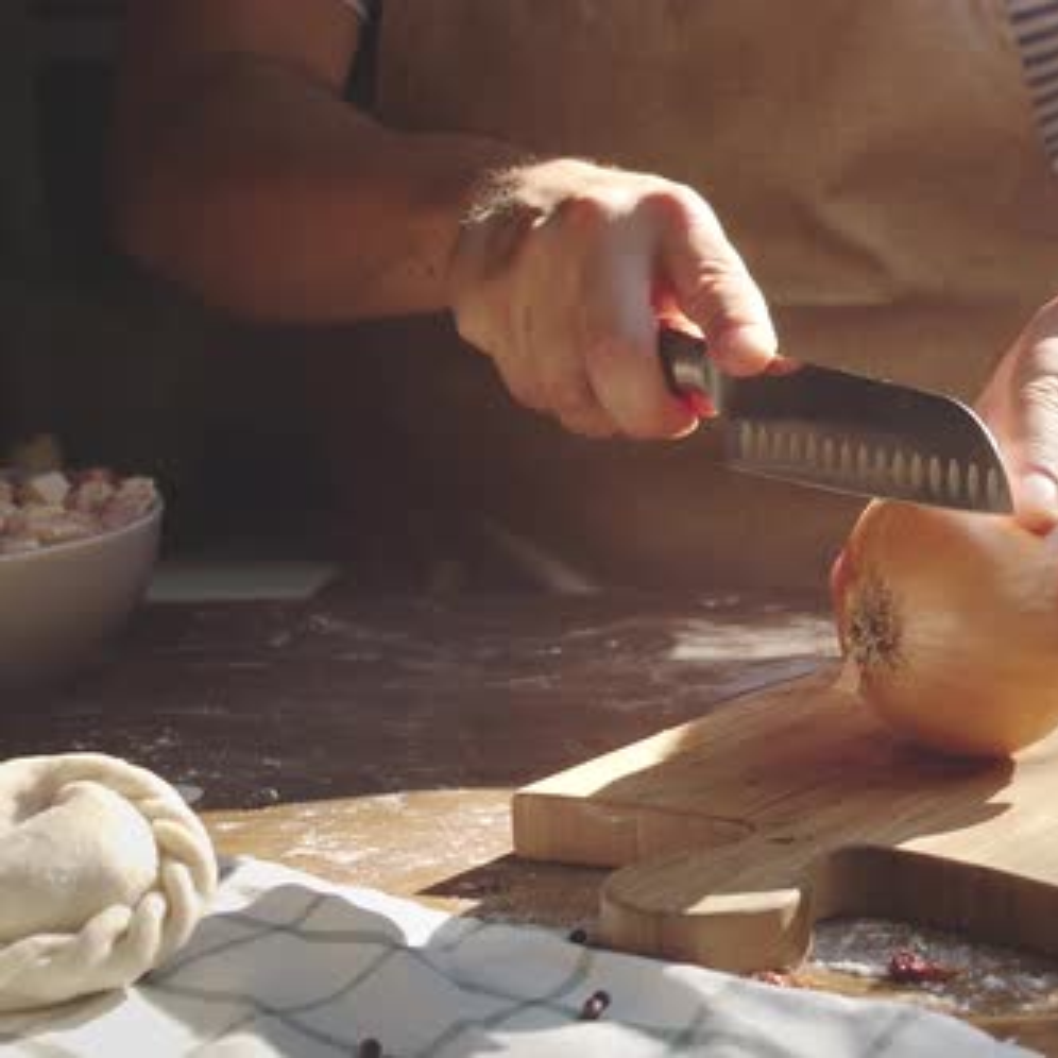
What's the depth of the onion in this frame? Roughly is fine.
Answer:
4 feet.
Checking: how far is the wooden cutting board from my camera right now? Roughly is fine.
Answer:
4 feet.
